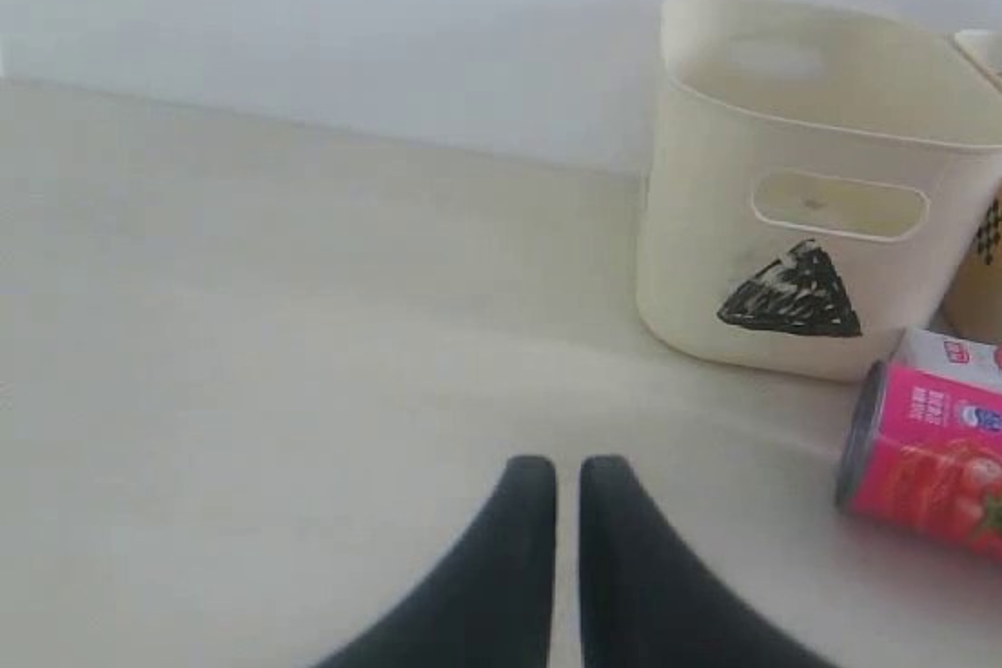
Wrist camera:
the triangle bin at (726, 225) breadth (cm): 15.6
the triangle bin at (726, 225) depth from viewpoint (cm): 42.2
